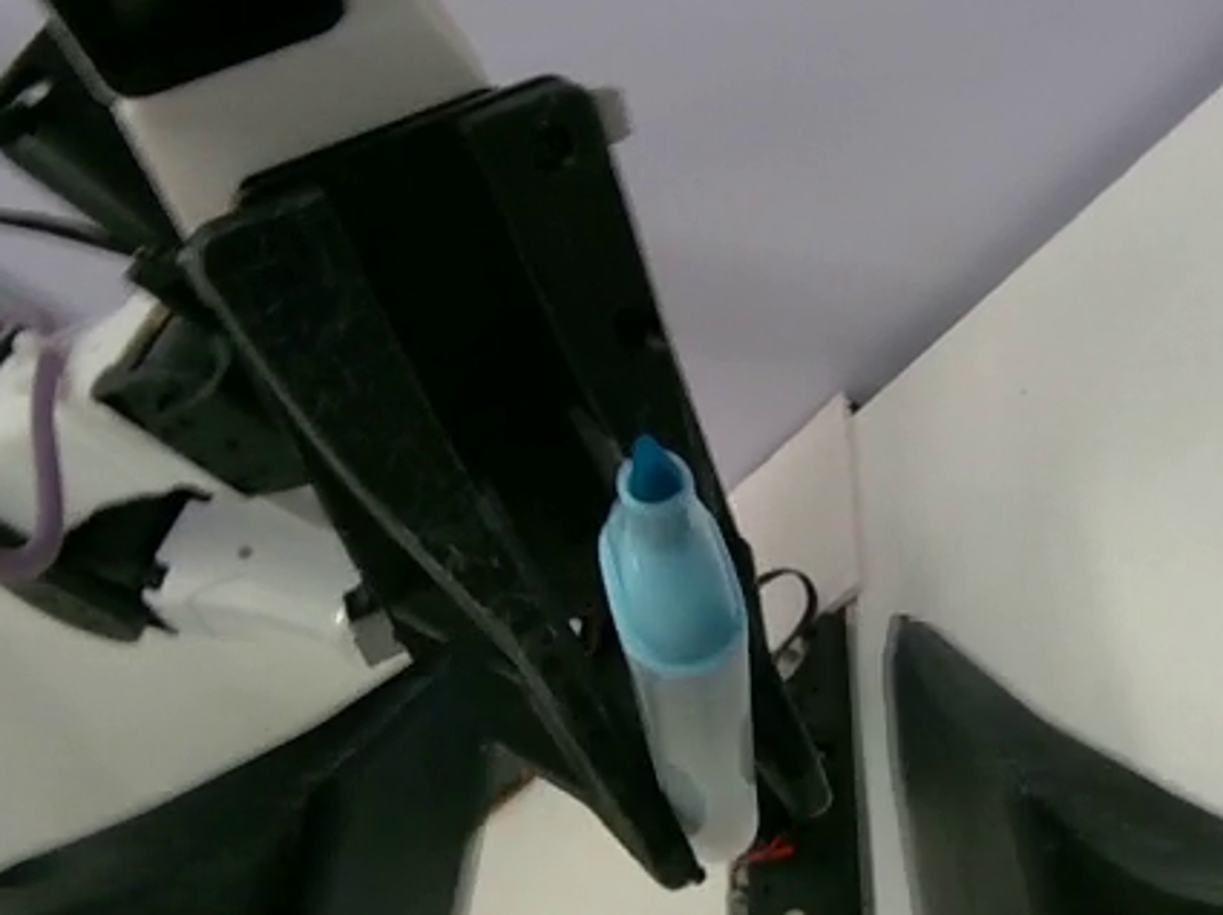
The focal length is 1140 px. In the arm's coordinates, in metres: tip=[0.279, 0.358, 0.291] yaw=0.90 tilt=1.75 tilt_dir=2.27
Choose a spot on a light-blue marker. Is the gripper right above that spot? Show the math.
Light-blue marker: at (671, 579)
Spot straight below the gripper: (739, 678)
Error right in the picture ~ 0.014 m (as if seen from straight overhead; perspective puts the point's pixel left of the landing spot)
Error up in the picture ~ -0.012 m (as if seen from straight overhead; perspective puts the point's pixel above the landing spot)
Picture right, in the arm's axes = (cos(yaw), sin(yaw)) = (cos(0.90), sin(0.90)) = (0.622, 0.783)
Picture up, in the arm's axes = (-sin(yaw), cos(yaw)) = (-0.783, 0.622)
Move = error right * picture right + error up * picture up = 0.014 * (0.622, 0.783) + (-0.012) * (-0.783, 0.622) = (0.018, 0.003) m
Goal = tip + move = (0.279, 0.358) + (0.018, 0.003) = (0.297, 0.361) m
Distance to move = sqrt(0.018**2 + 0.003**2) = 0.018 m
Lined up (within 0.02 m)? 0.018 < 0.02, so yes
